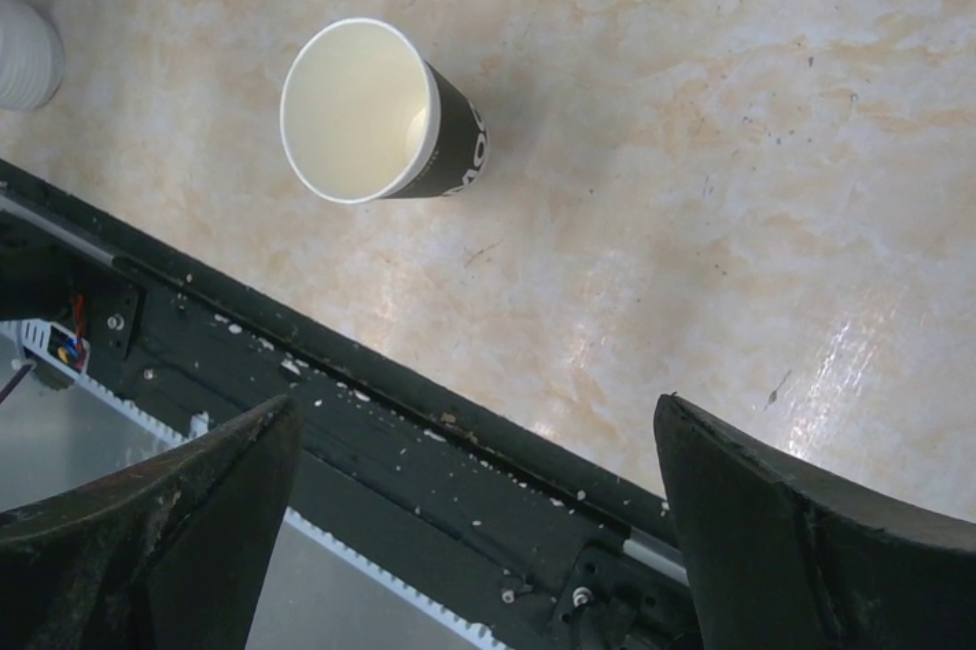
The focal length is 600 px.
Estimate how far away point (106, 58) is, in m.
0.49
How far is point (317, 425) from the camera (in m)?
0.45
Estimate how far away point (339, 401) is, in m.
0.44
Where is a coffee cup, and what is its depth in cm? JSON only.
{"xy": [378, 109], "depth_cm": 35.8}
